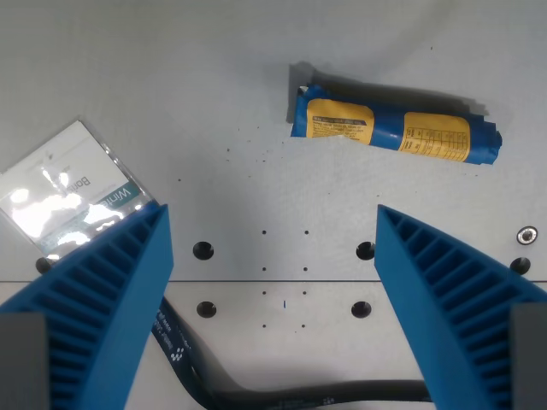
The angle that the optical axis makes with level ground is 66°.
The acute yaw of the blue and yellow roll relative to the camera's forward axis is 81°.
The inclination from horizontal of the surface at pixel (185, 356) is 42°.
